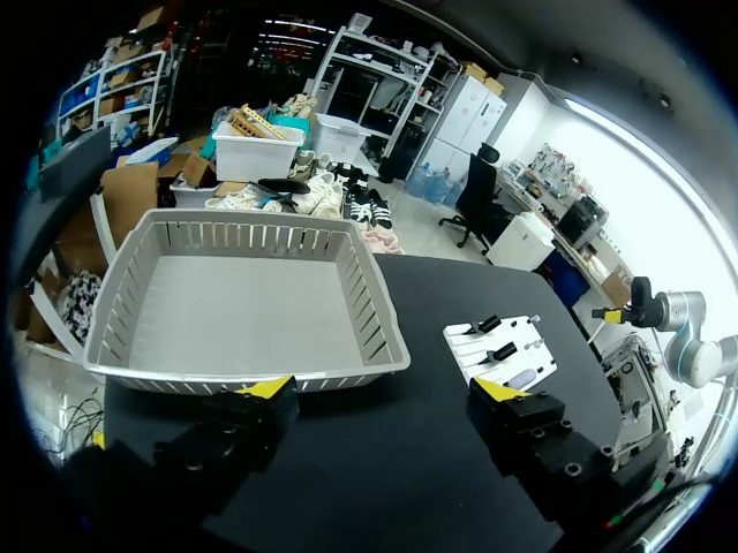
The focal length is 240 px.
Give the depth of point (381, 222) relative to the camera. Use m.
0.946
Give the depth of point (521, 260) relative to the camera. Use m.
2.182
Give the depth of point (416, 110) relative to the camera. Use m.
2.610
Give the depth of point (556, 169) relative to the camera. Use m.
2.574
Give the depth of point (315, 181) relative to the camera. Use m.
0.869
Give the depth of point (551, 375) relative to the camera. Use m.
0.435
